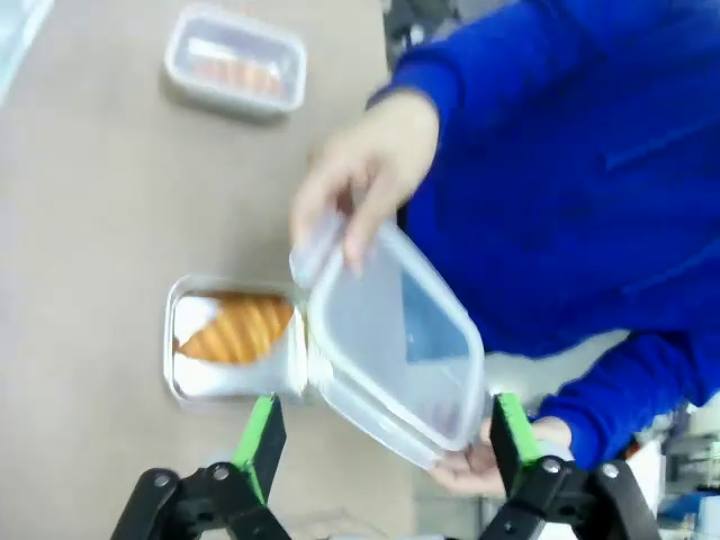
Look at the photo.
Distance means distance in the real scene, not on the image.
(1) Measure the straight-line distance from point <695, 288> to point <381, 149>. Tell me briefly.
Solution: The distance separating point <695, 288> and point <381, 149> is roughly 0.369m.
(2) Measure the straight-line distance from point <680, 417> to point <567, 71>. Tell me briefly.
Solution: The distance separating point <680, 417> and point <567, 71> is roughly 2.015m.
(3) Measure the straight-line distance from point <642, 344> to point <504, 182>. Tell me briefly.
Solution: The distance separating point <642, 344> and point <504, 182> is roughly 0.263m.
(4) What's the distance from my viewpoint to point <504, 182>? Tell me briefly.
Solution: Point <504, 182> appears at a camera distance of 0.457m.
(5) distance camera point <567, 71>
Tell me briefly.
Solution: By my estimate, point <567, 71> is 0.349m from the camera.
